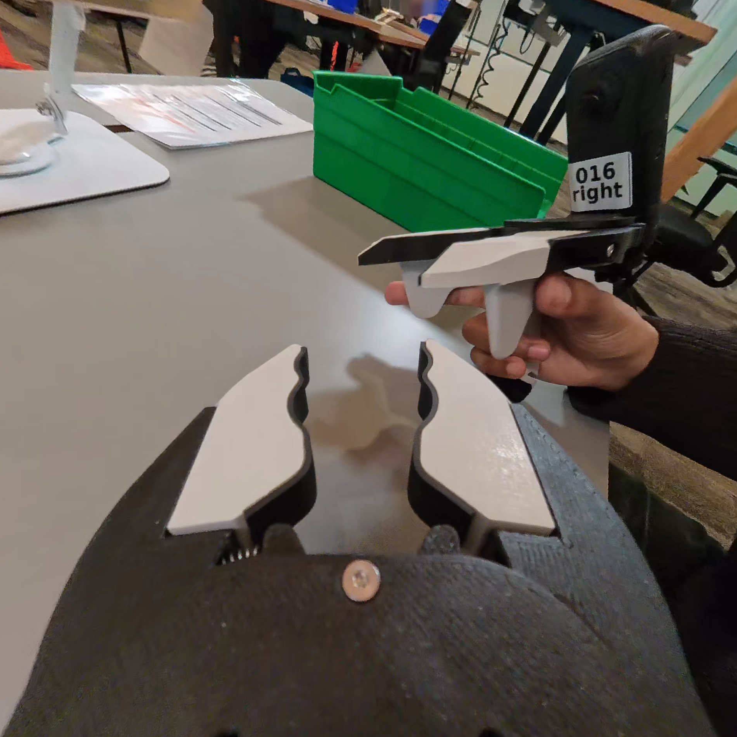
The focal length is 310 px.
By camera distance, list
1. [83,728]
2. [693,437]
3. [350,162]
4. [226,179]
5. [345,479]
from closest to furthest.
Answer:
[83,728] < [345,479] < [693,437] < [226,179] < [350,162]

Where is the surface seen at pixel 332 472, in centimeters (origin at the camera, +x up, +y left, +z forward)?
(-6.0, 2.1, 17.8)

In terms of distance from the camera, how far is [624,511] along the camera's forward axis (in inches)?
12.22

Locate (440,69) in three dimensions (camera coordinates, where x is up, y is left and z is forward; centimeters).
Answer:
(282.1, -67.6, 296.8)

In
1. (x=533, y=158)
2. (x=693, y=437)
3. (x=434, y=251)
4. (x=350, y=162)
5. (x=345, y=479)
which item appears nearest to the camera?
(x=345, y=479)

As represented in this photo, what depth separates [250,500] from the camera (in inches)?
2.58

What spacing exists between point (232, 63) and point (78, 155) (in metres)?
2.428

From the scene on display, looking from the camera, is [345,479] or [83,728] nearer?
[83,728]

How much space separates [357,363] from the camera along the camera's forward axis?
0.234 m

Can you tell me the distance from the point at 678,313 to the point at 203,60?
3.672 meters

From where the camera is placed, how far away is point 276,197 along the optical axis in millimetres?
356

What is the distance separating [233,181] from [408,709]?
1.412ft

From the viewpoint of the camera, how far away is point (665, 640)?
1.84 inches

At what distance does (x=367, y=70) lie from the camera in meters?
2.565

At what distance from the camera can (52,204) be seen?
24.9 centimetres

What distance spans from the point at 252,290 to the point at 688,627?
402 mm

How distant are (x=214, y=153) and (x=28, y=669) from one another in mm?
461

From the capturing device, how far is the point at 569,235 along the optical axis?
145 mm

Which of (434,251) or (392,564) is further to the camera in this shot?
(434,251)

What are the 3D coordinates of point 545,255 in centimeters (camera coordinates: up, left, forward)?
(4.8, -7.6, 13.5)

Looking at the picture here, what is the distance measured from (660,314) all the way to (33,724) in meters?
3.093

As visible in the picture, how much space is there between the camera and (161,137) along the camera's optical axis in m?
0.361

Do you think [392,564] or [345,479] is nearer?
[392,564]
